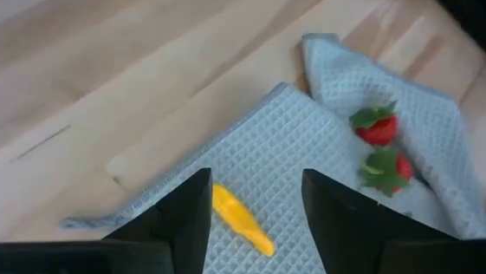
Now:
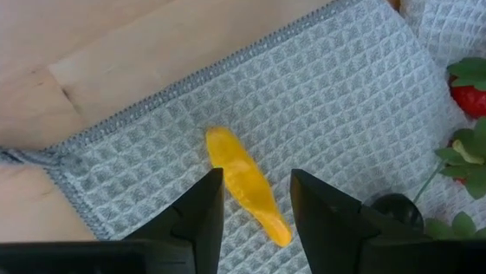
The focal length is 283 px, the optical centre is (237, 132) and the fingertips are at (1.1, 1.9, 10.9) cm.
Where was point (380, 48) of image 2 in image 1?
[300, 116]
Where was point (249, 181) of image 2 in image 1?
[238, 212]
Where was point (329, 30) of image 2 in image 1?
[267, 112]
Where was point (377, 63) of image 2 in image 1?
[301, 125]
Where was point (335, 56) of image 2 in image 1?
[274, 126]
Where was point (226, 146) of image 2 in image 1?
[219, 193]
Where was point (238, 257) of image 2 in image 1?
[242, 270]
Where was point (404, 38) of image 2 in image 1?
[312, 108]
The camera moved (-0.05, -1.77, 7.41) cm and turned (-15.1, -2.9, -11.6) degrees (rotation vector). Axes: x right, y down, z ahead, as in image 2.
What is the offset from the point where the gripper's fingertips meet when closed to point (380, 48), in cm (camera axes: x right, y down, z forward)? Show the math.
Match in image 1: (300, 116)
Lens distortion: small
With the camera's turn undone = (300, 116) rotated by (15.1, 2.9, 11.6) degrees = (328, 54)
Parallax in x = 328 − 380 = -52 px
Pixels from centre = 328 − 237 = 91 px
Depth = (focal length × move right − pixels from centre × move ahead) ÷ parallax = (283 × (-0.05) − 91 × 7.41) ÷ (-52) = (-14.15 − 674.31) ÷ (-52) = -688.46 ÷ (-52) = 13.2 cm
Right of the camera ≈ 6.8 cm
Down from the camera ≈ -4.0 cm
Offset = (right, down, depth) − fingertips = (6.8, -4.0, 13.2) − (1.1, 1.9, 10.9) = (5.7, -5.9, 2.3) cm
Is that point where the fingertips would close? no
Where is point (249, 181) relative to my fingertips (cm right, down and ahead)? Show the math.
Match in image 1: (238, 212)
Lens distortion: small
With the camera's turn undone = (238, 212) rotated by (15.1, 2.9, 11.6) degrees = (244, 136)
Parallax in y = 136 − 181 = -45 px
Pixels from centre = 136 − 132 = 4 px
Depth = (focal length × move down − pixels from centre × move ahead) ÷ parallax = (283 × (-1.77) − 4 × 7.41) ÷ (-45) = (-500.91 − 29.64) ÷ (-45) = -530.55 ÷ (-45) = 11.8 cm
Right of the camera = (x − centre x) × depth ÷ focal length = (249 − 237) × 11.8 ÷ 283 = 0.5 cm
Down from the camera = (y − centre y) × depth ÷ focal length = (181 − 132) × 11.8 ÷ 283 = 2.0 cm
Offset = (right, down, depth) − fingertips = (0.5, 2.0, 11.8) − (1.1, 1.9, 10.9) = (-0.6, 0.1, 0.9) cm
Is that point where the fingertips would close? maybe
